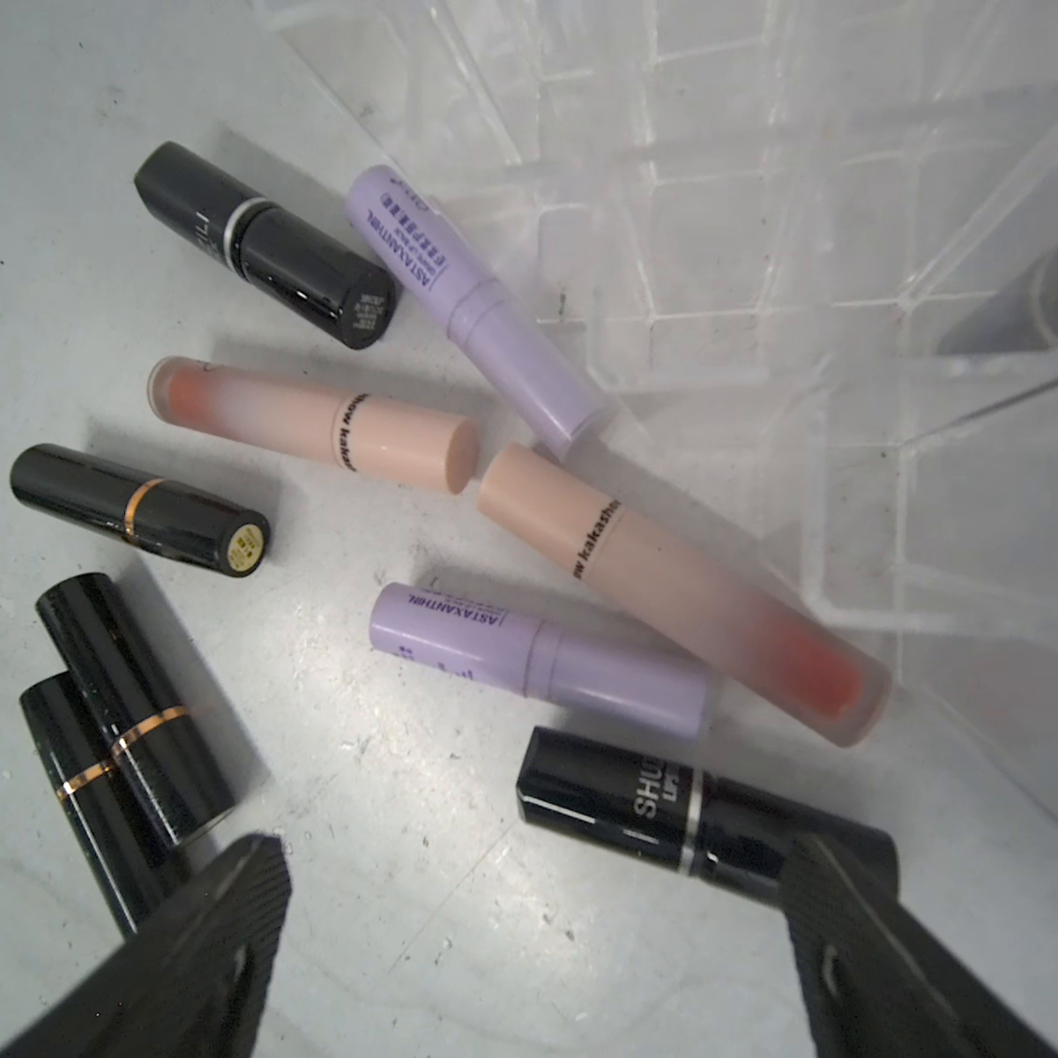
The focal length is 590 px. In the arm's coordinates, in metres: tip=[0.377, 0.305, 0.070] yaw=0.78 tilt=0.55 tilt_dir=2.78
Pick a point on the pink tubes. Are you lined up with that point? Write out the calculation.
Pink tubes: pixel (344, 432)
Spot straight below the gripper: (575, 785)
Gap right in the image ≈ -0.058 m
Gap up in the image ≈ 0.074 m
Image right, in the arm's axes = (cos(yaw), sin(yaw)) = (cos(0.78), sin(0.78)) = (0.711, 0.703)
Image up, in the arm's axes = (-sin(yaw), cos(yaw)) = (-0.703, 0.711)
Move = gap right × image right + gap up × image up = -0.058 × (0.711, 0.703) + 0.074 × (-0.703, 0.711) = (-0.093, 0.012) m
Goal = tip + move = (0.377, 0.305) + (-0.093, 0.012) = (0.284, 0.317) m
Length of the move = √((-0.093)² + 0.012²) = 0.094 m
Lined up (within 0.02 m)? 0.094 ≥ 0.02, so no
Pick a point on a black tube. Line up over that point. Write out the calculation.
Black tube: pixel (664, 806)
Spot straight below the gripper: (575, 785)
Gap right in the image ≈ 0.019 m
Gap up in the image ≈ -0.003 m
Image right, in the arm's axes = (cos(yaw), sin(yaw)) = (cos(0.78), sin(0.78)) = (0.711, 0.703)
Image up, in the arm's axes = (-sin(yaw), cos(yaw)) = (-0.703, 0.711)
Move = gap right × image right + gap up × image up = 0.019 × (0.711, 0.703) + (-0.003) × (-0.703, 0.711) = (0.016, 0.011) m
Goal = tip + move = (0.377, 0.305) + (0.016, 0.011) = (0.393, 0.316) m
Length of the move = √(0.016² + 0.011²) = 0.019 m
Lined up before moving (within 0.02 m)? 0.019 < 0.02, so yes
